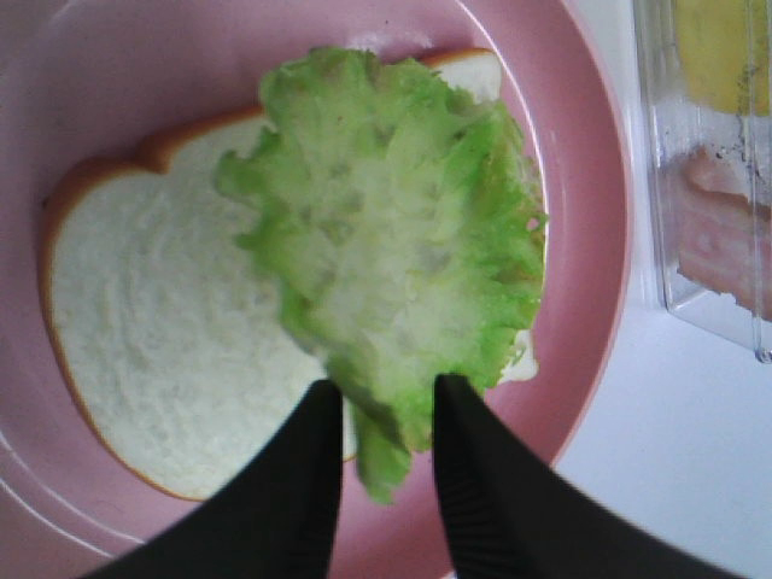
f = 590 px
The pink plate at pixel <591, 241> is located 11.7 cm from the end effector's fingertips.
